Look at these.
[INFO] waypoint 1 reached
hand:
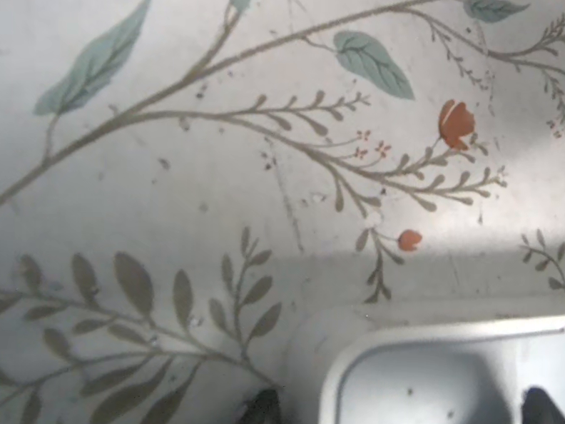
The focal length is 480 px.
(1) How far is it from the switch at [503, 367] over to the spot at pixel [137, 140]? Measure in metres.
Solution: 0.083 metres
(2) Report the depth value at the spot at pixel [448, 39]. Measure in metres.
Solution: 0.115 metres
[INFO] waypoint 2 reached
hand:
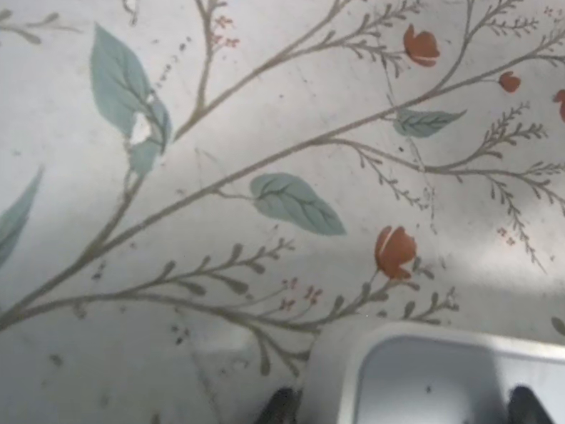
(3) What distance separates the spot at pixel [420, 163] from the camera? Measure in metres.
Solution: 0.121 metres
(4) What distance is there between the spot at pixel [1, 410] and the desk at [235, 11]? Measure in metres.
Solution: 0.082 metres
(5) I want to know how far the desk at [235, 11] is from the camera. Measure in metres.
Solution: 0.113 metres
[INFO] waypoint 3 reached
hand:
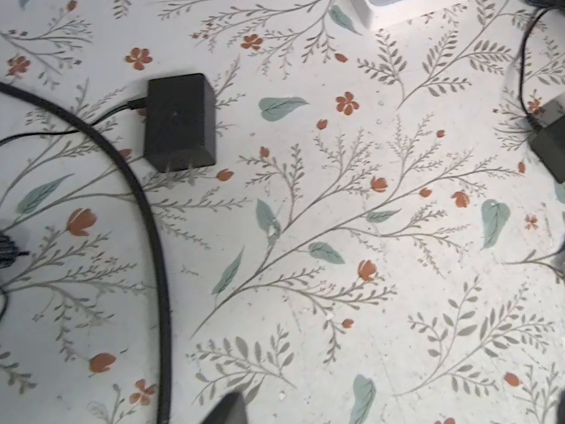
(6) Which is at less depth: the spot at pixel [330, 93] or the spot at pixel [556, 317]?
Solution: the spot at pixel [556, 317]
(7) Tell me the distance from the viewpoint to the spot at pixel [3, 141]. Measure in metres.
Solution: 0.334 metres
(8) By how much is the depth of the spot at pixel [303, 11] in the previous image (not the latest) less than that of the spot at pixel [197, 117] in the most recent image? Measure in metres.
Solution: 0.185 metres
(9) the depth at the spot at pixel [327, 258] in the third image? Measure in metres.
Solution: 0.298 metres
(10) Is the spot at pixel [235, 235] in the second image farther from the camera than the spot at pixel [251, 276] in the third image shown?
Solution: no
